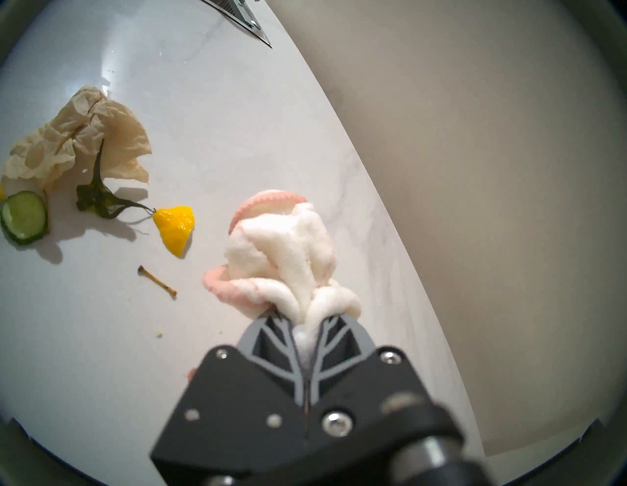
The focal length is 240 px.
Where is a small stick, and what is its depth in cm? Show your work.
Position in the image: (156, 281)
Edge pixels: (138, 268), (176, 296)
Span in pixels = sqrt((176 - 138)**2 + (296 - 268)**2) = 47 px
Physical span ~ 2.8 cm
Distance from the camera = focal length * physical span / span in pixels = 240 * 2.8 / 47 = 14.3 cm
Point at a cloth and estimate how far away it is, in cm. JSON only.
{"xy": [282, 259], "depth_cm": 9.7}
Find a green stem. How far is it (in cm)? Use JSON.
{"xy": [98, 200], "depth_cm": 12.1}
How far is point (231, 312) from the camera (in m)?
0.170
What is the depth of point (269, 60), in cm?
50.1
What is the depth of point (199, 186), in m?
0.198
